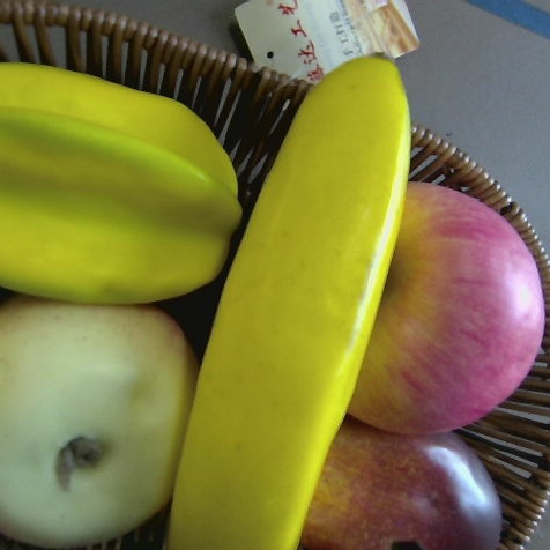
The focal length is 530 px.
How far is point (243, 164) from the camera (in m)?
0.201
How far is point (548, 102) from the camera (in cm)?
24.3
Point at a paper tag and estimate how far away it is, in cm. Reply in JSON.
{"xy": [300, 39], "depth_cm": 20.6}
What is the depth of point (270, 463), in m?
0.122
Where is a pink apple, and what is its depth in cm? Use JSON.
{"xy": [455, 341], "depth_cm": 14.8}
